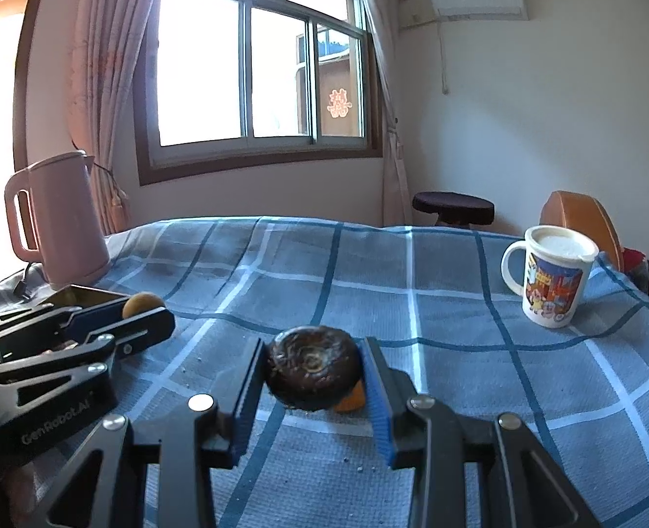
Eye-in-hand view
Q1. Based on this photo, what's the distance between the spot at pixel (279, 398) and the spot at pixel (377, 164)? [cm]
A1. 244.2 centimetres.

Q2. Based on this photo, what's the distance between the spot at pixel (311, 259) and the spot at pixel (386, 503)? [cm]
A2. 31.7 centimetres.

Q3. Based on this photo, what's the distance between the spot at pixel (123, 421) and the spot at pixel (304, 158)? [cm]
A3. 181.0 centimetres.

